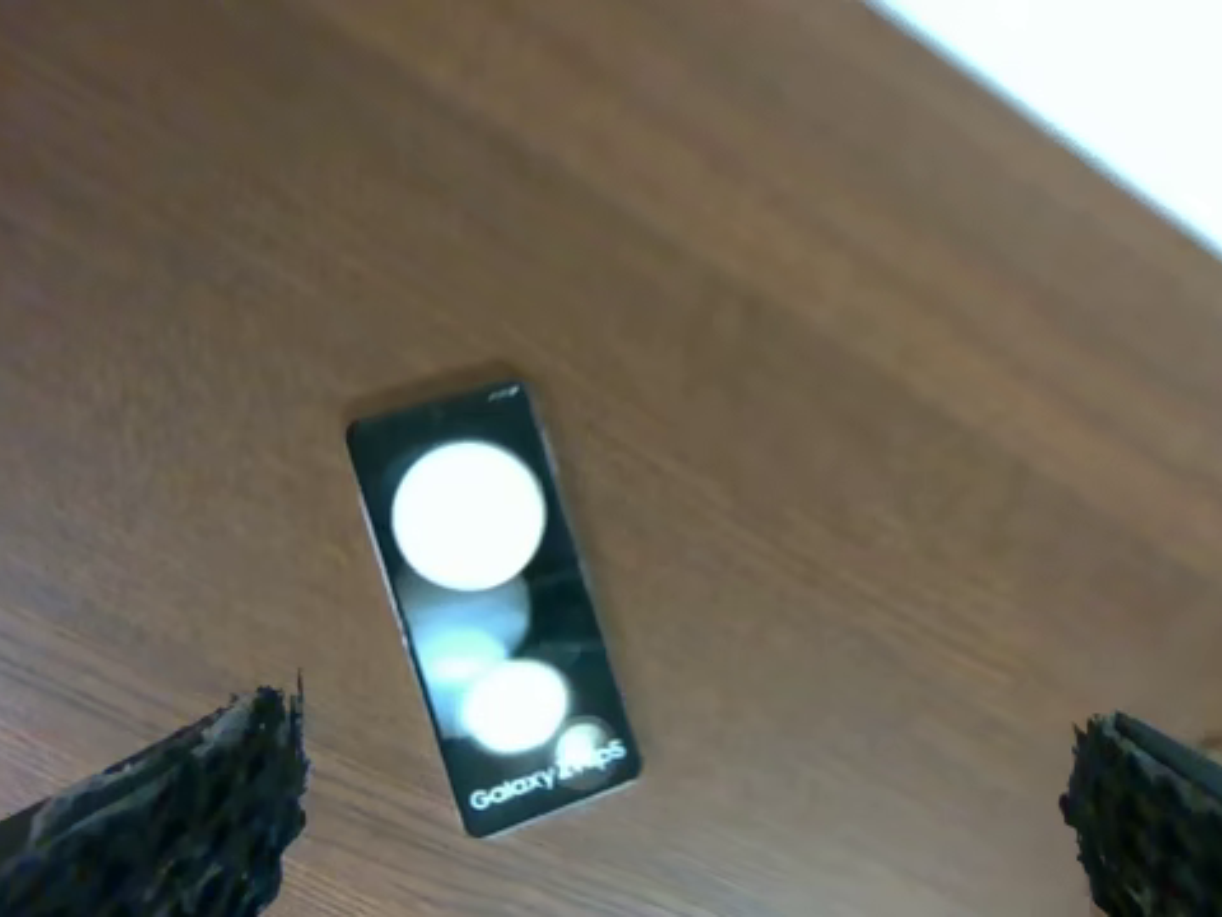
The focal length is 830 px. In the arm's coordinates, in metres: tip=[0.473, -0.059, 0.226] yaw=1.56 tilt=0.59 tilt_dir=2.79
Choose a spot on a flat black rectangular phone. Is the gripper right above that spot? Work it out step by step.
Flat black rectangular phone: pixel (492, 604)
Where the gripper would land: (572, 604)
Offset right in the image ≈ -0.030 m
Offset up in the image ≈ 0.000 m
Image right, in the arm's axes = (cos(yaw), sin(yaw)) = (cos(1.56), sin(1.56)) = (0.011, 1.000)
Image up, in the arm's axes = (-sin(yaw), cos(yaw)) = (-1.000, 0.011)
Move = offset right · image right + offset up · image up = -0.030 · (0.011, 1.000) + 0.000 · (-1.000, 0.011) = (0.000, -0.030) m
Goal = tip + move = (0.473, -0.059) + (0.000, -0.030) = (0.473, -0.089) m
Length of the move = √(0.000² + (-0.030)²) = 0.030 m
Lined up (within 0.02 m)? 0.030 ≥ 0.02, so no
